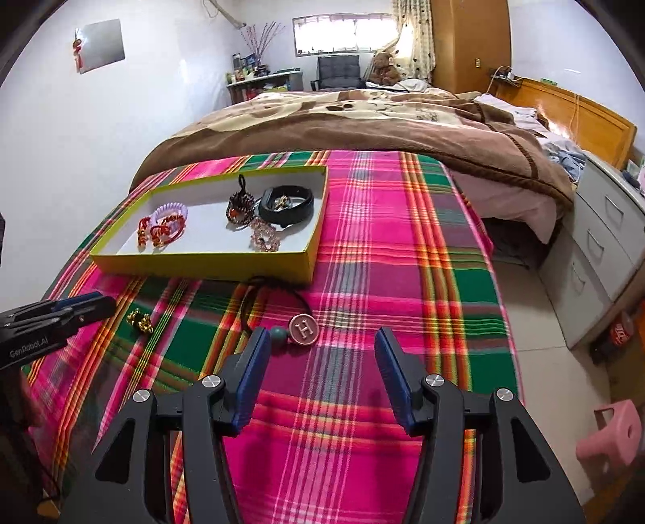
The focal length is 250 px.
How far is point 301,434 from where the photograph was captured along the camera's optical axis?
0.114 metres

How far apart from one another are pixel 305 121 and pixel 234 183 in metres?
0.624

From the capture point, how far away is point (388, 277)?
0.184 meters

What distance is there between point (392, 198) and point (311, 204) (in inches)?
3.70

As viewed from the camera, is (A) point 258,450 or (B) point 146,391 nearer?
(B) point 146,391

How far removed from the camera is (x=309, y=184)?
27.6 centimetres

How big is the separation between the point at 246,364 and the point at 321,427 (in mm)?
63

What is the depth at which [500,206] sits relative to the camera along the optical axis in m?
0.597

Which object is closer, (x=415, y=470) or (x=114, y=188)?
(x=415, y=470)

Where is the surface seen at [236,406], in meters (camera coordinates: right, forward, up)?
(-0.028, 0.069, -0.044)

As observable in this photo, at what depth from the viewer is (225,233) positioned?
24.2 cm

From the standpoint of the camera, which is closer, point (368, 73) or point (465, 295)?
point (465, 295)

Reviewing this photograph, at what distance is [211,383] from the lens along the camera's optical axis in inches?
2.91

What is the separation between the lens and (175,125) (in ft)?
5.004

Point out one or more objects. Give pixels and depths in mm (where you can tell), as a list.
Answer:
- yellow-green tray [209,264]: 182 mm
- black cord necklace [304,328]
- black band [288,205]

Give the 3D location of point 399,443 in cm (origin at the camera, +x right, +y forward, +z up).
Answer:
(4.2, 10.4, -9.3)

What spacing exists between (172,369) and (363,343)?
0.135 meters

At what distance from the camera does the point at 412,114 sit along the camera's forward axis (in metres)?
0.835
